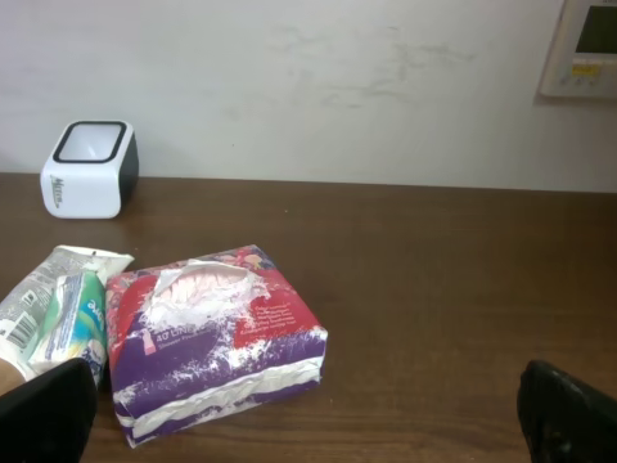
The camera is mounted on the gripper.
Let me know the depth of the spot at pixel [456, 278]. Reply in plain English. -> Maybe 17.1in.
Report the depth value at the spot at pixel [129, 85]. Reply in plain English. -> Around 22.1in.
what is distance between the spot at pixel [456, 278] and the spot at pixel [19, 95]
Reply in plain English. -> ~24.2in
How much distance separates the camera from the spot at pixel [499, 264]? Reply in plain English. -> Approximately 18.1in.
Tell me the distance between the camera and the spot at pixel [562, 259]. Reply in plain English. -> Somewhere near 18.9in.
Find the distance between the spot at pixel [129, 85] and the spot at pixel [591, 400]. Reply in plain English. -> Around 24.1in.
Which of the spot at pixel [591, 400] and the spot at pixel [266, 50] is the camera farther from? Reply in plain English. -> Farther: the spot at pixel [266, 50]
